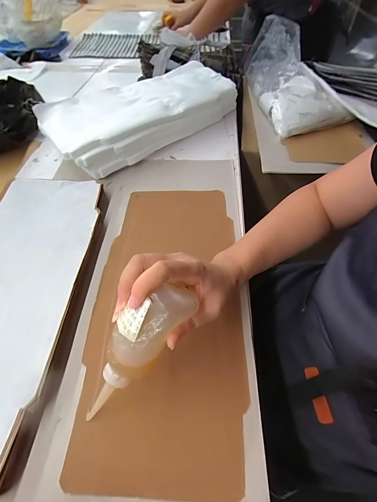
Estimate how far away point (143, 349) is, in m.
0.24
